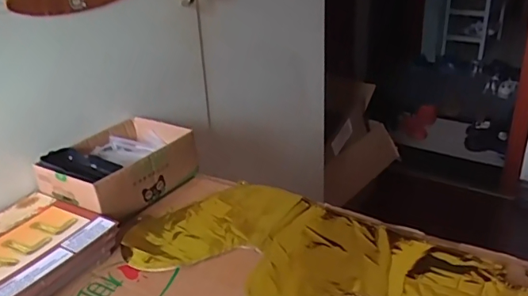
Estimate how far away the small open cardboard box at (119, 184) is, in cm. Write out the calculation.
Endpoints: (55, 198), (192, 130)
Real size: about 21.1 cm
Size in the image = sqrt((192 - 55)^2 + (198 - 130)^2) = 153 px
Focal length: about 490 px
Distance = focal length * real size / size in the image = 490 * 21.1 / 153 = 67.6 cm
